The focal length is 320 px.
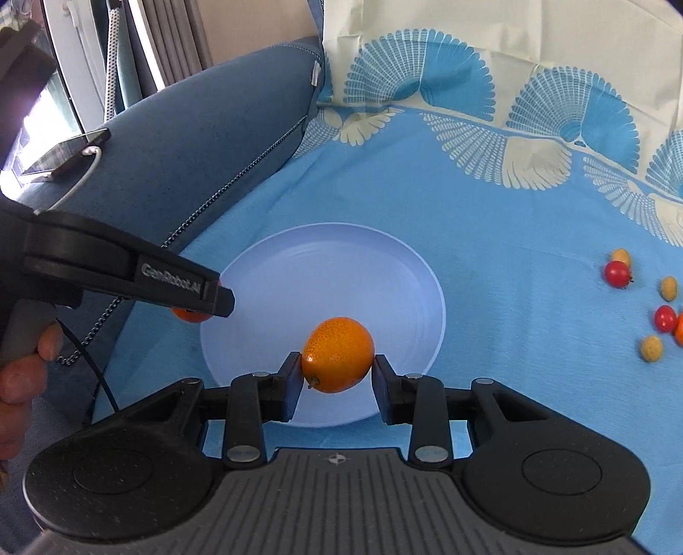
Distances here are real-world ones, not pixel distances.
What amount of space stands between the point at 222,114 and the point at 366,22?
311 mm

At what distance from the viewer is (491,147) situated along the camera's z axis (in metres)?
0.396

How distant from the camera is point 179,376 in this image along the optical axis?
0.234m

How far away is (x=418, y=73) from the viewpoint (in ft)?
1.395

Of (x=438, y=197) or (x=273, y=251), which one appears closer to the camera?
(x=273, y=251)

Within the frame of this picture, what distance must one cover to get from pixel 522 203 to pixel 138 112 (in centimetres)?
48.3

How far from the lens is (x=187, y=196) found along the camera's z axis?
316 mm

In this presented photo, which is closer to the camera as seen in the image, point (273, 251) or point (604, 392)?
point (604, 392)

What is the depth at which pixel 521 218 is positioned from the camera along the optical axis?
329mm

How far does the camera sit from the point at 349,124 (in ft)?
1.599

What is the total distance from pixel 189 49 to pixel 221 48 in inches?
4.01

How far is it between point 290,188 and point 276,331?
0.209 metres

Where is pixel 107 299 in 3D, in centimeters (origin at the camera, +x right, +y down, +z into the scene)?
(-21.8, 1.2, 24.4)

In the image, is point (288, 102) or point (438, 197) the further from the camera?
point (288, 102)

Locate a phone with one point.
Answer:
(64, 156)

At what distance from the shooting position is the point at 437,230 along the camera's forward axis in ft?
1.076

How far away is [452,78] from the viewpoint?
0.418 m

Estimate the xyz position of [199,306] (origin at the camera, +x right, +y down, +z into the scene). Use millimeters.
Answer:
(-57, 8, 122)
